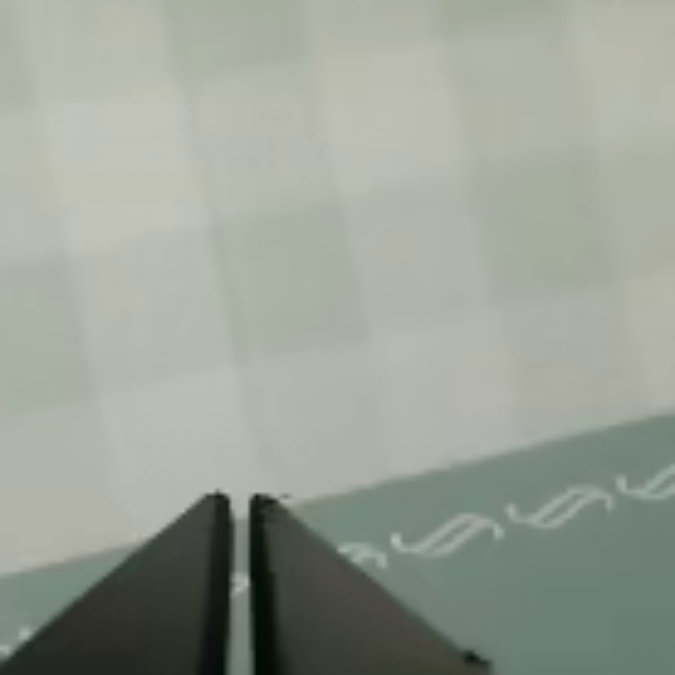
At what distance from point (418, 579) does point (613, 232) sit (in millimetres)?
116

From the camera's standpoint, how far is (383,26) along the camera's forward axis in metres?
0.33

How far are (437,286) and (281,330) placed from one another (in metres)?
0.05

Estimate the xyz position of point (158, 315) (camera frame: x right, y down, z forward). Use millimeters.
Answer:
(-48, -6, 315)

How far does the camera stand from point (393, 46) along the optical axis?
0.33 meters

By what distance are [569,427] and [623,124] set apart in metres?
0.09

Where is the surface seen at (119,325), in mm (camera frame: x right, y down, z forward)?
(-58, -3, 313)

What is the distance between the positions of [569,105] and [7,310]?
0.17m

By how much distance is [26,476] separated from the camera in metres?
0.30

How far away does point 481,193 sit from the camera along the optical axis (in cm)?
33.9

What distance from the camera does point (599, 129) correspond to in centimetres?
34.9

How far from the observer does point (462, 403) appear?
33.5 cm

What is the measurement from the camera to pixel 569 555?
1.115 feet

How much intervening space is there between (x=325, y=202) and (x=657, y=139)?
103mm

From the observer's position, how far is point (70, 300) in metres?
0.31

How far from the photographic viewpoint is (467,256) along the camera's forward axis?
337mm

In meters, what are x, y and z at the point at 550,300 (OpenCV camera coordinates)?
(0.061, -0.011, 0.343)

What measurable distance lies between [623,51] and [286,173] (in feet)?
0.35
